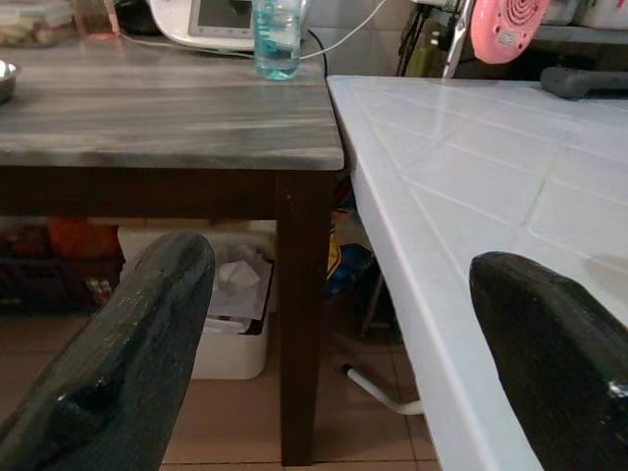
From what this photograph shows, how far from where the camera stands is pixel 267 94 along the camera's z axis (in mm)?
519

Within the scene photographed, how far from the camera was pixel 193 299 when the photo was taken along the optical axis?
8.4 cm

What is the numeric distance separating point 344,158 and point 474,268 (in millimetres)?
346

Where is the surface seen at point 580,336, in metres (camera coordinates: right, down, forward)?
(0.044, 0.017, 0.065)

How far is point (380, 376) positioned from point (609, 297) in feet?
2.715

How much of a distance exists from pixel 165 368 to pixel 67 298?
123.8 centimetres

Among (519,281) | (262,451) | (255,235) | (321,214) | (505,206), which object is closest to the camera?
(519,281)

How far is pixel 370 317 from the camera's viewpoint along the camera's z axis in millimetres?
1040

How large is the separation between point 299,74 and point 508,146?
0.335 metres

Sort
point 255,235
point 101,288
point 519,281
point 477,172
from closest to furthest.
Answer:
point 519,281
point 477,172
point 255,235
point 101,288

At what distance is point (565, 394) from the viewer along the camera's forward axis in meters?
0.067

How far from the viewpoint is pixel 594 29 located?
0.640 meters

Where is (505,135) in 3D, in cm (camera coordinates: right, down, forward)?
(21.8, -11.5, 44.9)

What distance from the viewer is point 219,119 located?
0.433m

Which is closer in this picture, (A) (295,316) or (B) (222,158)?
(B) (222,158)

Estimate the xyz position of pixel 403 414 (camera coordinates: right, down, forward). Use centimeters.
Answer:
(20.3, 41.0, 90.6)

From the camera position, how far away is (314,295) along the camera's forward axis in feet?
1.681

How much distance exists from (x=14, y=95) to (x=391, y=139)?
445mm

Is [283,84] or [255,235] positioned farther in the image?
[255,235]

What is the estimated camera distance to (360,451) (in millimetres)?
839

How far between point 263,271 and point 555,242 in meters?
0.698

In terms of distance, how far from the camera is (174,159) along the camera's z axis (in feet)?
1.185
